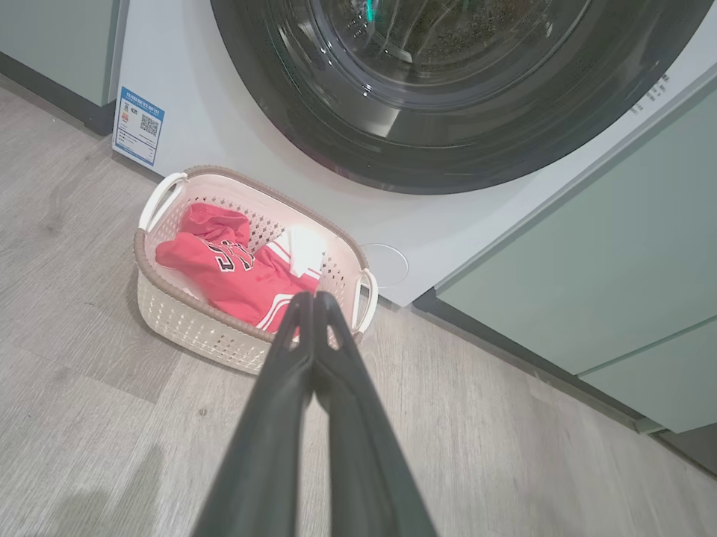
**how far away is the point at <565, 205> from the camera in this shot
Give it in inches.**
22.9 in

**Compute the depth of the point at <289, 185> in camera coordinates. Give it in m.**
0.599 m

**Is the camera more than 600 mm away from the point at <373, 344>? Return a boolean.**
True

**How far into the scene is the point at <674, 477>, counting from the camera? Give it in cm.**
106.5 cm

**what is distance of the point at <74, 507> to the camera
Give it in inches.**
13.2 in

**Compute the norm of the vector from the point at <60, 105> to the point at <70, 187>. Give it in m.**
0.194 m

